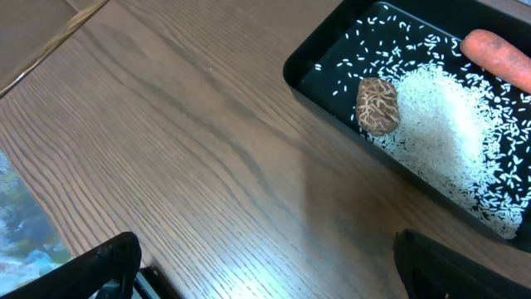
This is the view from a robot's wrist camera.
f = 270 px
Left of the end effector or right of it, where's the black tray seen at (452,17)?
I'd say right.
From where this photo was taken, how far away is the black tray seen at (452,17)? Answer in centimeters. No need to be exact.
29 cm from the camera.
